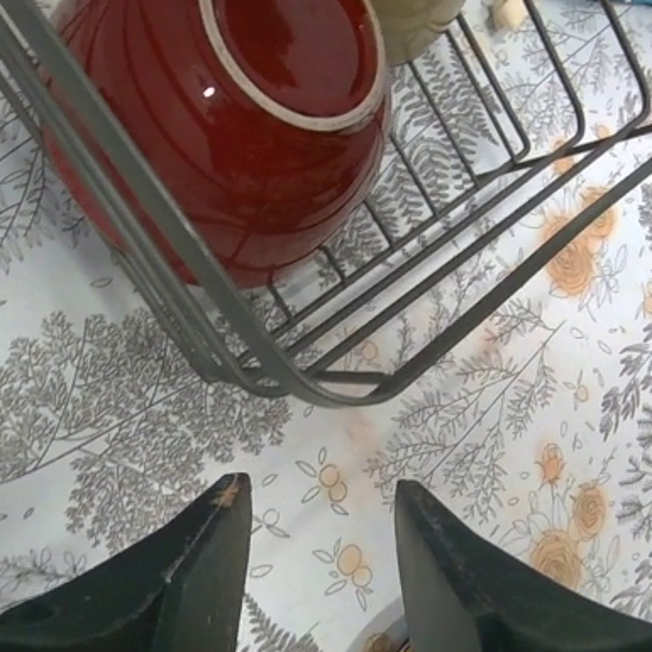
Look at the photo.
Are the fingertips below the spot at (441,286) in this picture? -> yes
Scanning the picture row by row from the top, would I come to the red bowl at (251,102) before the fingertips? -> yes
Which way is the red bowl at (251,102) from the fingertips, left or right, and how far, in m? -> left 0.019 metres
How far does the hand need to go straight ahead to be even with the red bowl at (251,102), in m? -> 0.089 metres
